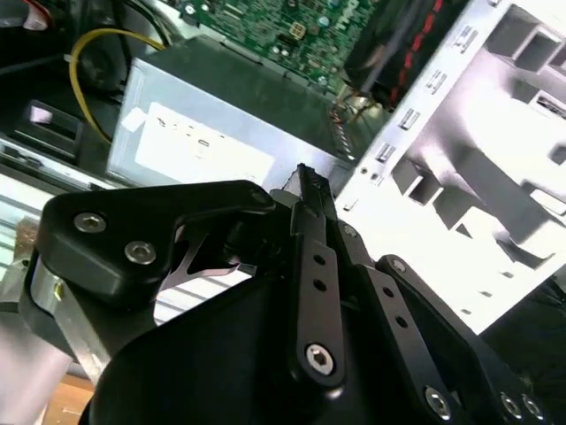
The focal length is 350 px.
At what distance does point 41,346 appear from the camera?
39.9cm

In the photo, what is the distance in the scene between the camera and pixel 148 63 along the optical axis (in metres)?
0.193

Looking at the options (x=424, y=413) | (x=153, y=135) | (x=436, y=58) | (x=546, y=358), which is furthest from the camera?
(x=546, y=358)

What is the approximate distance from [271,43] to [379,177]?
18.1cm

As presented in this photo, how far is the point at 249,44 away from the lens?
0.314 meters

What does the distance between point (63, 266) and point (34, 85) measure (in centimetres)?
30.7

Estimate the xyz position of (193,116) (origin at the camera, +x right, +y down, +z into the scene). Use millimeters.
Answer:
(-52, -55, 206)

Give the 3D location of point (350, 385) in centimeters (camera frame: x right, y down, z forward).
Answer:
(1.4, 3.6, 7.1)

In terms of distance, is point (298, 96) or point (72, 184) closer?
point (72, 184)

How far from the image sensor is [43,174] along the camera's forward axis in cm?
22.1

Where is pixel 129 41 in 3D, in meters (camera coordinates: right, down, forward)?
(-0.143, -0.158, 0.326)

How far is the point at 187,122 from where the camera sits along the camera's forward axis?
0.208m

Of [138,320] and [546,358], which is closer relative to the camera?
[138,320]

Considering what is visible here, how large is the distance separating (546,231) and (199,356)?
0.277 meters

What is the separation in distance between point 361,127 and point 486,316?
388 mm

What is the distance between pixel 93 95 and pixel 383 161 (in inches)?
11.94

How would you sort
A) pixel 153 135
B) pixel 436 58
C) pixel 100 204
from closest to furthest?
pixel 100 204 < pixel 436 58 < pixel 153 135

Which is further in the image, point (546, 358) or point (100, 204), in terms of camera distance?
point (546, 358)

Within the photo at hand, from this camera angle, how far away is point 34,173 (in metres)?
0.221

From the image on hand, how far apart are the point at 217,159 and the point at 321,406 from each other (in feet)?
0.585

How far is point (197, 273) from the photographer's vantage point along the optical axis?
10.6 cm

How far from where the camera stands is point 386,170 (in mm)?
203

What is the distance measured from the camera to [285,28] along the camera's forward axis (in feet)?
1.004
